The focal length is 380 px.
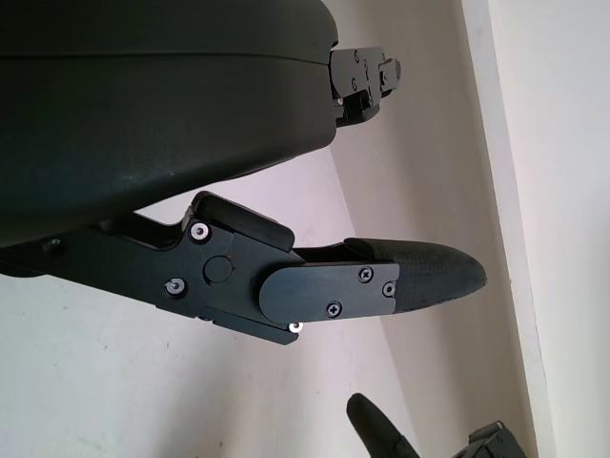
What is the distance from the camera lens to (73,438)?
0.532 ft

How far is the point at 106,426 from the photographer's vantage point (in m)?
0.177

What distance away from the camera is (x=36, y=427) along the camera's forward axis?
150mm

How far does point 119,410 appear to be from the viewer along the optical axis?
0.186 metres
